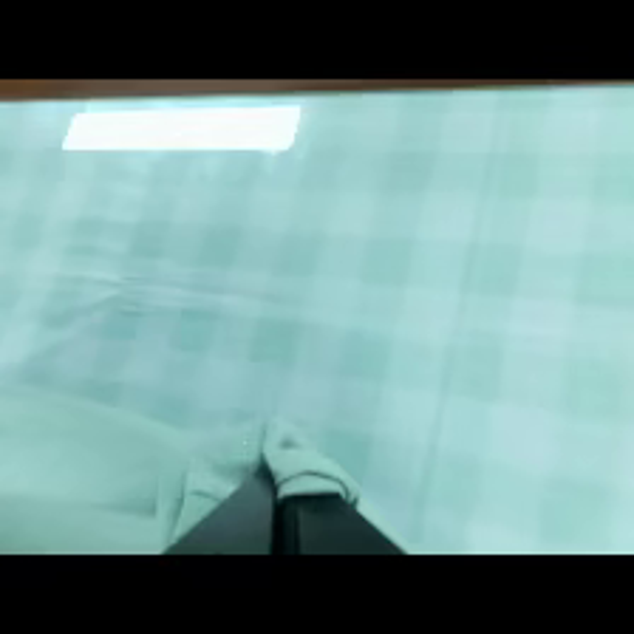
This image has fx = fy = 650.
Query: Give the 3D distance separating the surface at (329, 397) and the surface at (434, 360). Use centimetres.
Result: roughly 8.3cm
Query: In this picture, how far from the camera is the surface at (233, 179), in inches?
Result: roughly 23.4in
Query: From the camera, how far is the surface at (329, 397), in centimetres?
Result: roughly 49.9cm
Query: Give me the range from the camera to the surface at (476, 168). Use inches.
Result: roughly 20.0in
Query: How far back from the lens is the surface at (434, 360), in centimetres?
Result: roughly 48.0cm
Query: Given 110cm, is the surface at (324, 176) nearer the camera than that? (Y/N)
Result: Y
